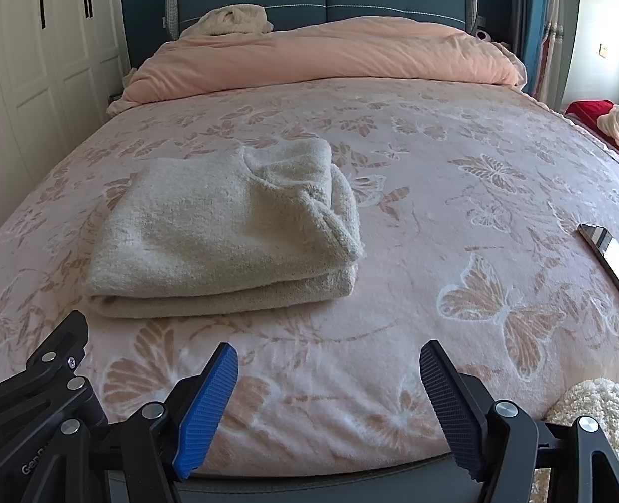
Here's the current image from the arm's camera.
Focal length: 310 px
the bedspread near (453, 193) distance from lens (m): 0.393
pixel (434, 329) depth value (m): 0.237
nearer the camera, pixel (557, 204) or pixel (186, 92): pixel (557, 204)
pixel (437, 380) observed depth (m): 0.092
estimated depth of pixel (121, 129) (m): 0.733
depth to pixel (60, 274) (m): 0.304
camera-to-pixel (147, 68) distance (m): 0.928
